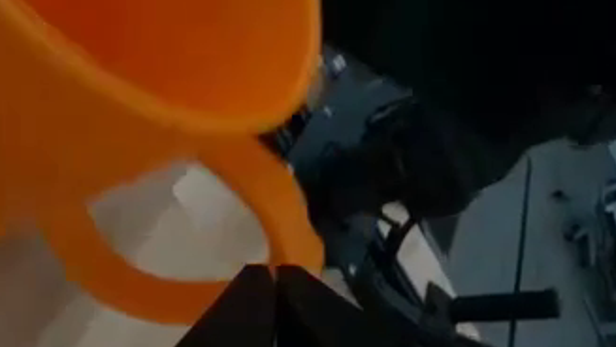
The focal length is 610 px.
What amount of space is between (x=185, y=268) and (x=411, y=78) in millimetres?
280

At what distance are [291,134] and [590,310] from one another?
15.514 ft

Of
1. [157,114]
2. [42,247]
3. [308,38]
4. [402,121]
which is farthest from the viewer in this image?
[402,121]

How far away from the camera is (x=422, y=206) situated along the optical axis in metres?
0.49

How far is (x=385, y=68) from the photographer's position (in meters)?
0.15

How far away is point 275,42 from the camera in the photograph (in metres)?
0.11

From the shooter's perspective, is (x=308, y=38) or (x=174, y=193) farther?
(x=174, y=193)

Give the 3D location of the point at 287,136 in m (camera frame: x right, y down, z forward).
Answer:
(-0.020, -0.031, 0.531)

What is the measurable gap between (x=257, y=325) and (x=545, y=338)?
397.7 cm

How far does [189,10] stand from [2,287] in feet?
0.26

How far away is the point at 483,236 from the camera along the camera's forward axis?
3.48m

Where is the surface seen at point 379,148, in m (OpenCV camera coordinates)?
(0.055, -0.020, 0.497)

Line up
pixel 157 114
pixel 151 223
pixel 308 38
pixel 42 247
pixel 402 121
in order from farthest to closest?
pixel 402 121 → pixel 151 223 → pixel 42 247 → pixel 308 38 → pixel 157 114

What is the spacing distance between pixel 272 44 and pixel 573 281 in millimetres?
4856

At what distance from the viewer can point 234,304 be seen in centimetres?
8.4

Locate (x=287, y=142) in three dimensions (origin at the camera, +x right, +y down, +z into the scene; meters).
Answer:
(-0.019, -0.026, 0.528)

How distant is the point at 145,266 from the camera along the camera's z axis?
1.209 feet

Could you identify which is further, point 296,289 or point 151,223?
point 151,223

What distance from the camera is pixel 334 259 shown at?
522mm

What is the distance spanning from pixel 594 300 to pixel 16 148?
5.26m

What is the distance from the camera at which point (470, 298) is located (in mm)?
680

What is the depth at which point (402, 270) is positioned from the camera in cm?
60.7

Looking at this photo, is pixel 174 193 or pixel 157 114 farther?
pixel 174 193
